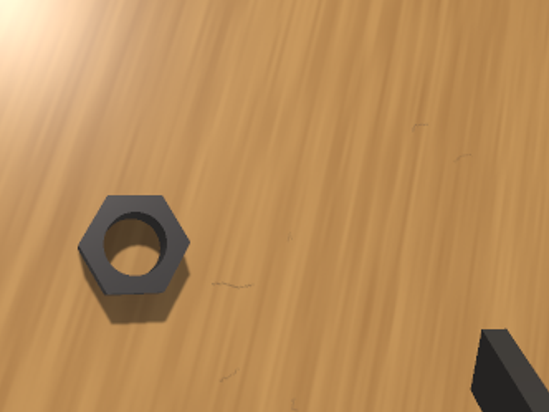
(1) Need the camera-distance difference: the spot at pixel <367, 23> minus the nut at pixel <146, 214>. [cm] Answer in JSON.
Solution: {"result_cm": 3.5}
(2) i need the depth for the spot at pixel <407, 391>
[cm] Answer in JSON.
Solution: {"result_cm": 14.8}
(3) Estimate how far from the lens the spot at pixel <240, 330> is. [cm] Answer in JSON.
Solution: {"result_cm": 13.8}
(4) Find the depth of the spot at pixel <328, 268>. [cm] Answer in JSON.
Solution: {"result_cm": 14.6}
(5) I'd like the distance from the camera to the spot at pixel <313, 222>. [cm] Answer in JSON.
Solution: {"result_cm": 14.7}
(6) The spot at pixel <240, 330> from the spot at pixel <328, 268>, distance (cm)? Answer in JSON.
Solution: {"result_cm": 2.5}
